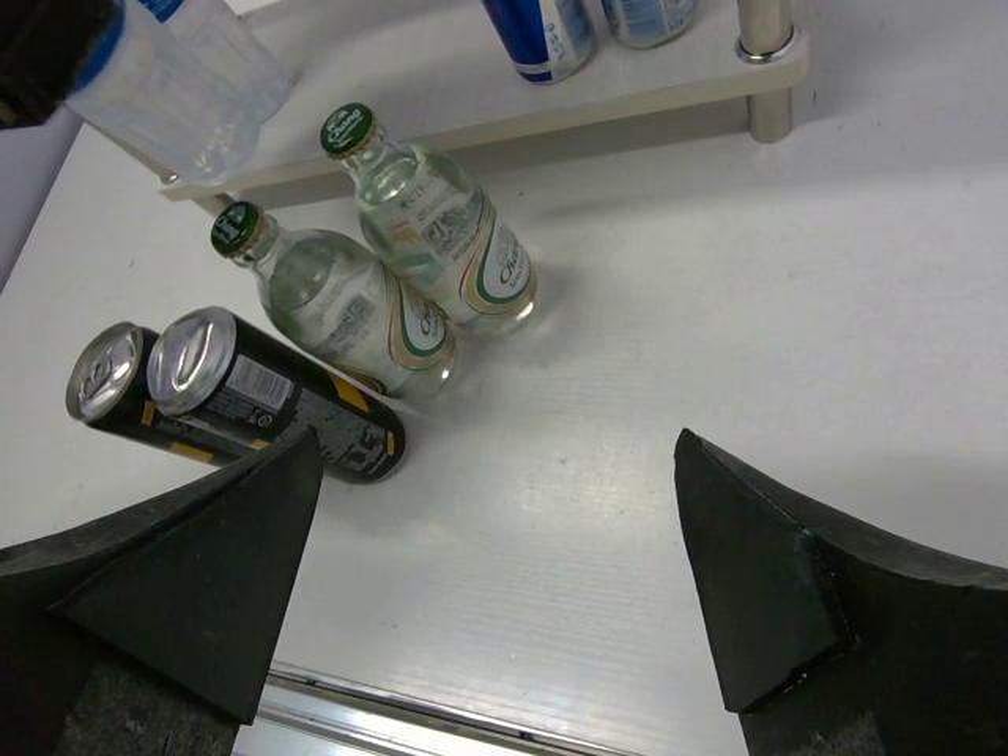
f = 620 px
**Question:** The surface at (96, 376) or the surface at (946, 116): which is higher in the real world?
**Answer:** The surface at (96, 376)

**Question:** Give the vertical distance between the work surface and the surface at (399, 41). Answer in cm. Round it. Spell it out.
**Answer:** Six centimetres

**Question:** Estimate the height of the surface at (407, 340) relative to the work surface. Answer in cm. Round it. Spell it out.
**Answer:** Six centimetres

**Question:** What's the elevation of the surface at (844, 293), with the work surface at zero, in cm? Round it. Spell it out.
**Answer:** Zero centimetres

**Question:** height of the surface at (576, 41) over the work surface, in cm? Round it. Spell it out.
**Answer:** Eight centimetres

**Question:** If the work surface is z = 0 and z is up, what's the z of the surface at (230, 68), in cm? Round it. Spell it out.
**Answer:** Eleven centimetres

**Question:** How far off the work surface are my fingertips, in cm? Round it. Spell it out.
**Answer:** Nineteen centimetres

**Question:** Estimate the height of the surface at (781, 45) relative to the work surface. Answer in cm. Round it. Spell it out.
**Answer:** Seven centimetres

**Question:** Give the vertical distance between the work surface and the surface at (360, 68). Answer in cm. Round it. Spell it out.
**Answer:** Six centimetres

